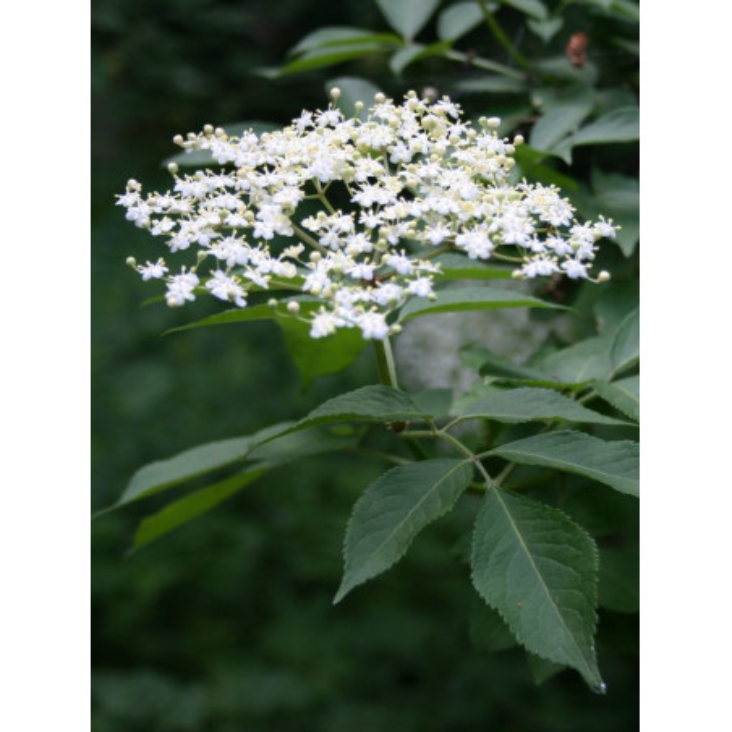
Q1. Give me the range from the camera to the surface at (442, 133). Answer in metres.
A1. That's 0.498 m.

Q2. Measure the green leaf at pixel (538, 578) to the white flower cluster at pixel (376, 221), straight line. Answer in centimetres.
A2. Straight line: 12.4 cm.

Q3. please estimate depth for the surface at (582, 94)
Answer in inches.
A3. Around 24.3 in.

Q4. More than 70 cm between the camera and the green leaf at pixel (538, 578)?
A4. no

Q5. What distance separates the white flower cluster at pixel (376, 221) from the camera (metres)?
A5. It's roughly 0.470 m from the lens.

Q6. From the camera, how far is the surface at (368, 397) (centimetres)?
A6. Approximately 47.9 cm.

